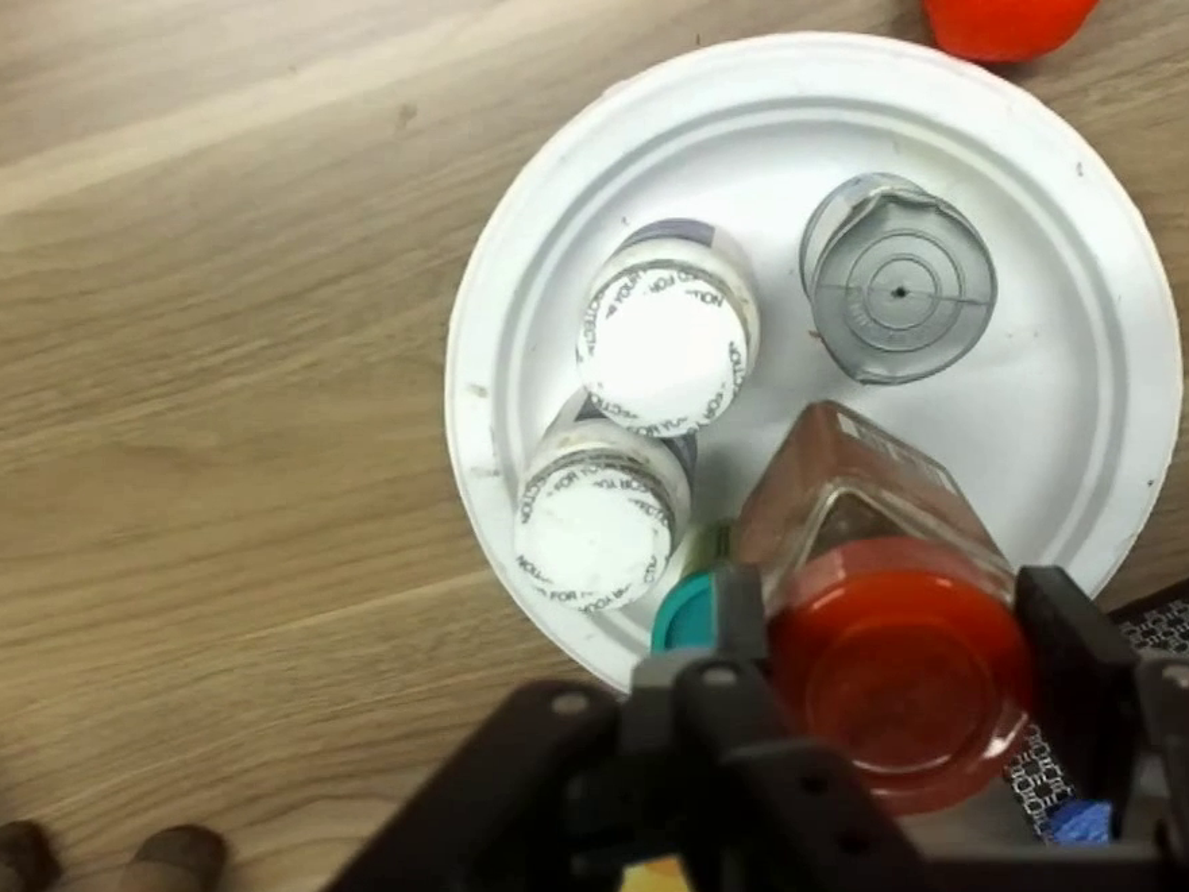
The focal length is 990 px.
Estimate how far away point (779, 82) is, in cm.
26.4
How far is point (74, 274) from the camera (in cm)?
30.7
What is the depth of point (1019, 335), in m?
0.305
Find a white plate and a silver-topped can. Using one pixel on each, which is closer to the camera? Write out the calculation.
White plate: pixel (724, 139), depth ≈ 27.8 cm
Silver-topped can: pixel (898, 271), depth ≈ 23.8 cm
Compare the depths: 23.8 < 27.8
Closer: silver-topped can
